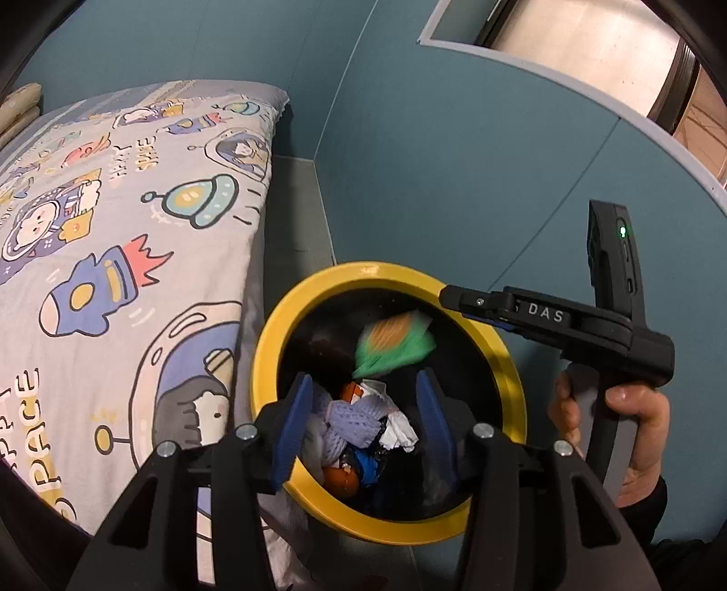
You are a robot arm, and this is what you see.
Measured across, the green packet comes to 6 centimetres.
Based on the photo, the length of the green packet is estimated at 9 centimetres.
